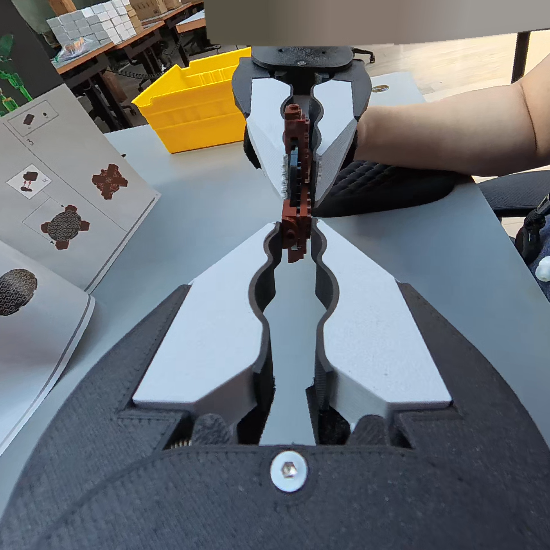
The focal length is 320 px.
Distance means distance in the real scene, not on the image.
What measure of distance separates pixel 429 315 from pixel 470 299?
0.197 meters

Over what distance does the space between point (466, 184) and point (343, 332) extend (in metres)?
0.340

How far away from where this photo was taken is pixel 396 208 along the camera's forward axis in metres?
0.333

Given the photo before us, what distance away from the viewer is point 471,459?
2.17 inches

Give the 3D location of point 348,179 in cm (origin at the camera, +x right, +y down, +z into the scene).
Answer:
(9.0, -11.6, 36.0)

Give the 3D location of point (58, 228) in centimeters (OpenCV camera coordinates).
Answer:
(-23.5, -5.4, 36.5)

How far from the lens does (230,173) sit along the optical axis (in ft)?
1.597

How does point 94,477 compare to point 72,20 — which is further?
point 72,20

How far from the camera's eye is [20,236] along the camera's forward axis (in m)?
0.335

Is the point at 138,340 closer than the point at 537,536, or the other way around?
the point at 537,536

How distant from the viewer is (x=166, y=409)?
0.068 m

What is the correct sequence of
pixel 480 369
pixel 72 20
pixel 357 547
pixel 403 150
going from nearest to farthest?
pixel 357 547 → pixel 480 369 → pixel 403 150 → pixel 72 20

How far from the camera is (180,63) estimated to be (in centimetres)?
443.2

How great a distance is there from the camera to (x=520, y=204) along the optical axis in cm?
39.9

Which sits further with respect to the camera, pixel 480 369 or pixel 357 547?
pixel 480 369

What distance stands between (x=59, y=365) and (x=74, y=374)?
1.6 cm

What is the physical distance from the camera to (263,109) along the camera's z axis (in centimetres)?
18.1

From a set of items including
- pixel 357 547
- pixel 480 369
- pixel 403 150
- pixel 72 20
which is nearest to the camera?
pixel 357 547

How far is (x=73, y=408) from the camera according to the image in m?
0.069

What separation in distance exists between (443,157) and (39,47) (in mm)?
470

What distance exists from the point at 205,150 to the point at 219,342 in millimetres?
561

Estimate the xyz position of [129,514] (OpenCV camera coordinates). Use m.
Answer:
(-0.021, 0.034, 0.051)

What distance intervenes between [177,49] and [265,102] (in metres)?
5.280
